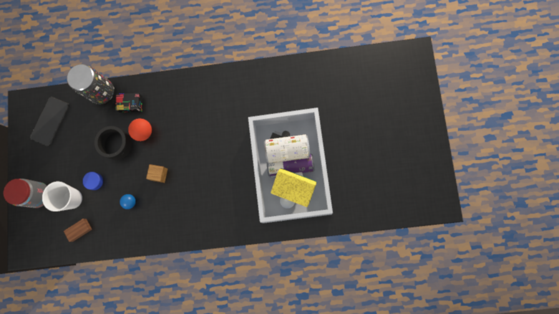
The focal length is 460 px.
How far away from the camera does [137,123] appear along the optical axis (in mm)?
1345

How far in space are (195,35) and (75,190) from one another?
4.385 feet

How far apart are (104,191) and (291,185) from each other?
57.3 cm

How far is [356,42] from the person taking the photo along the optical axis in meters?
2.367

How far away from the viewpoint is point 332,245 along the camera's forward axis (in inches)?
86.62

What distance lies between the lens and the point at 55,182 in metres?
1.306

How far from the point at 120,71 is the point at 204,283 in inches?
46.92

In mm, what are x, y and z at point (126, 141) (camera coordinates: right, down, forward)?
(-454, -47, 1361)

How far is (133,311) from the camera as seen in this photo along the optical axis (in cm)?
221.5

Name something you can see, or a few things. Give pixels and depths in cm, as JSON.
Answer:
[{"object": "ball", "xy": [140, 129], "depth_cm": 134.1}, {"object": "cylinder", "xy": [92, 180], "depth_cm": 136.5}, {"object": "cube", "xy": [156, 173], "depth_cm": 133.6}, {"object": "cup", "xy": [60, 197], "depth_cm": 137.2}]

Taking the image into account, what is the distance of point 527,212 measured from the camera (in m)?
2.161

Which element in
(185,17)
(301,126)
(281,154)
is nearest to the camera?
(281,154)

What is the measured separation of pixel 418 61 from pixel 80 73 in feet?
3.242

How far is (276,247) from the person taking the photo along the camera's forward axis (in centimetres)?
221.8

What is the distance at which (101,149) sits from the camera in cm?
136.9

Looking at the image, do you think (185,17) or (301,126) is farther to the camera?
(185,17)

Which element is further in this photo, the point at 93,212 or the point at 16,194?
the point at 93,212

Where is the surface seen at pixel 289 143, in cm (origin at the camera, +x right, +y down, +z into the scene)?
(2.7, -3.7, 125.9)
